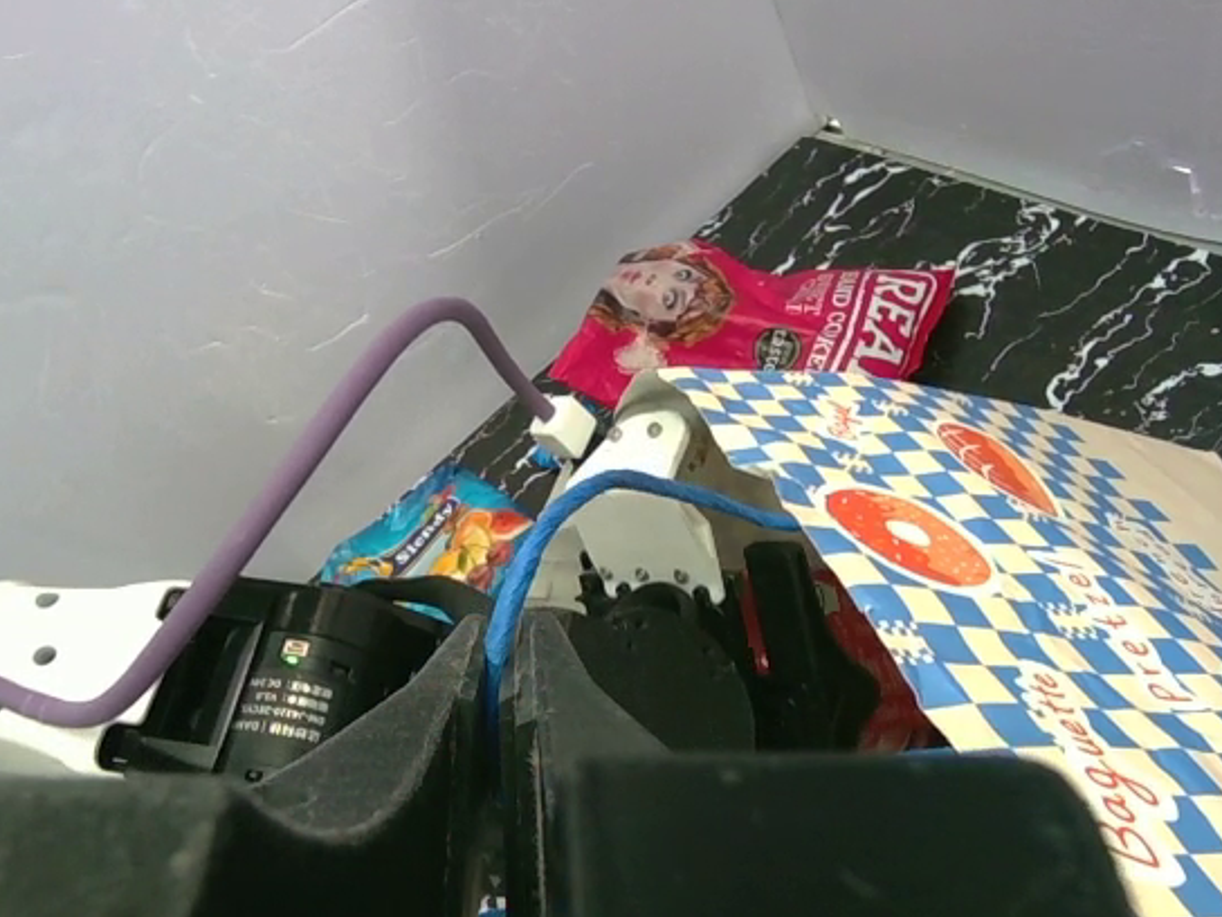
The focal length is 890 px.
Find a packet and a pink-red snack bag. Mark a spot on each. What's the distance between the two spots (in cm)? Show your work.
Packet: at (452, 527), depth ≈ 69.0 cm
Pink-red snack bag: at (677, 306), depth ≈ 61.1 cm
Offset across the image ≈ 22.4 cm
Depth offset = 69.0 - 61.1 = 7.9 cm
Distance = √(offset across the image² + depth offset²) = √(22.4² + 7.9²) = 23.8 cm
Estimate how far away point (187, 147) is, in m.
0.621
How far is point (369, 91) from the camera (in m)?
0.655
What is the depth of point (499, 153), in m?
0.725
